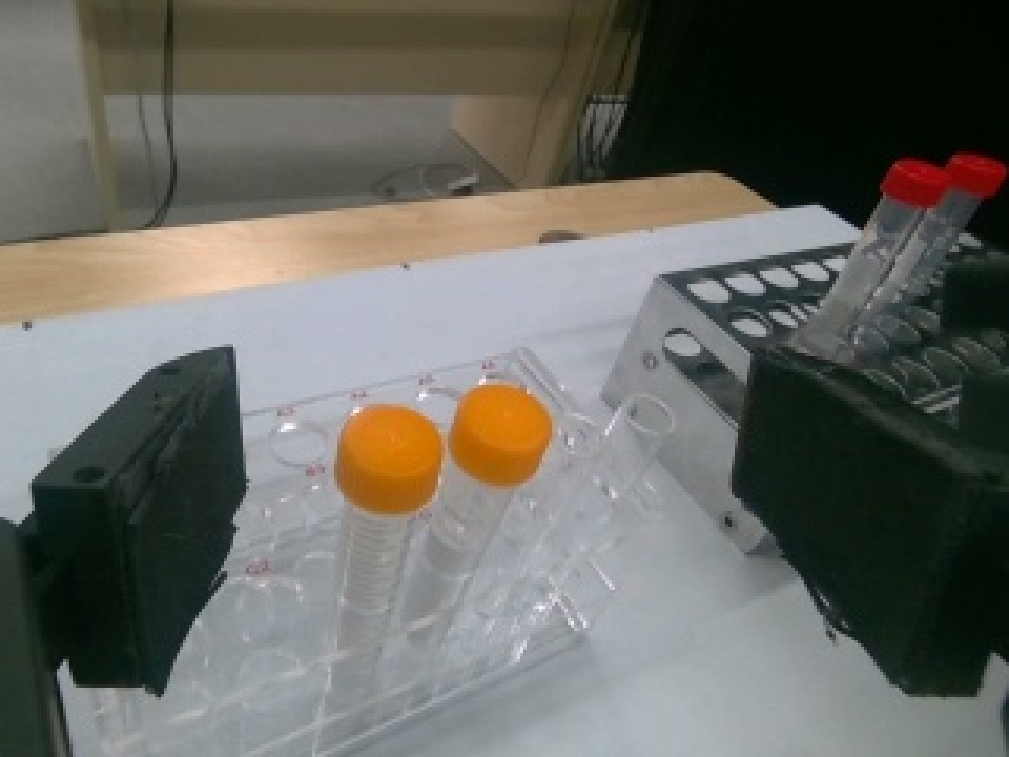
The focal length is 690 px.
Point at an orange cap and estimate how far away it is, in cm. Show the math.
Position in the image: (389, 449)
Opposite edges: (387, 405), (387, 512)
Span in pixels = 512 - 405 = 107 px
Actual span ≈ 2.1 cm
Depth = focal length * actual span / span in pixels = 690 * 2.1 / 107 = 13.5 cm
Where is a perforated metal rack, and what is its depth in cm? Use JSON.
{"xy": [717, 310], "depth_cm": 28.4}
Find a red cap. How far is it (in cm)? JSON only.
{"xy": [912, 184], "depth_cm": 26.7}
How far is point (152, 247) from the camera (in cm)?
41.3
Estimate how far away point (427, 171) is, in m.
2.120
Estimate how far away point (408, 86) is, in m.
1.591
